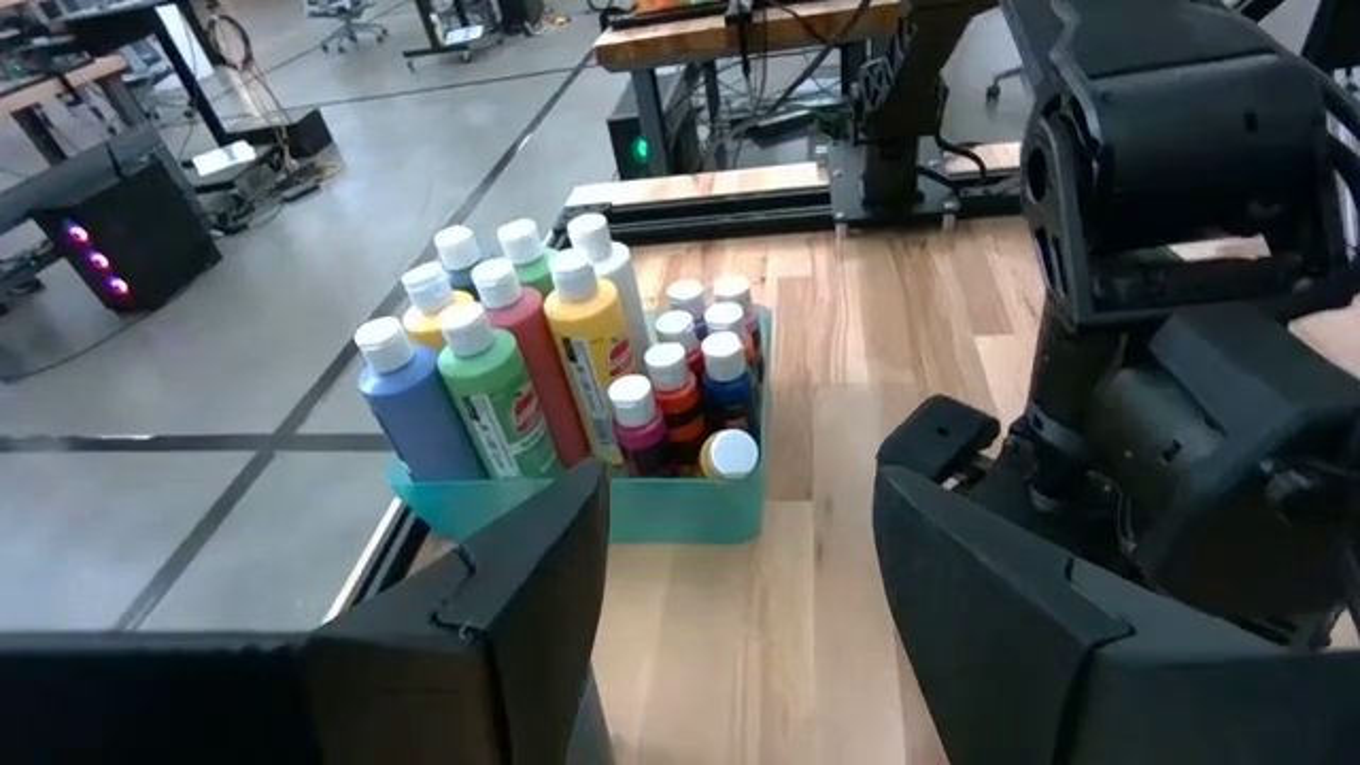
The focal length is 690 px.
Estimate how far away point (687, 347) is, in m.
0.46
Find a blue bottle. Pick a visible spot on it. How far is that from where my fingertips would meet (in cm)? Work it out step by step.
Where the fingertips would meet: pixel (748, 508), depth ≈ 11.0 cm
Blue bottle: pixel (404, 392), depth ≈ 40.6 cm
Forward = object depth − fingertip depth = 40.6 − 11.0 = 29.6 cm
Right of the fingertips ≈ -17.5 cm
Down from the fingertips ≈ -1.7 cm
Total distance = √(forward² + right² + down²) = √(29.6² + (-17.5)² + (-1.7)²) = 34.4 cm
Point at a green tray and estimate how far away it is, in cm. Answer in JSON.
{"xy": [672, 511], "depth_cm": 42.9}
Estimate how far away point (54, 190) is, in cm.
250.9
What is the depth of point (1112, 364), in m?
0.23
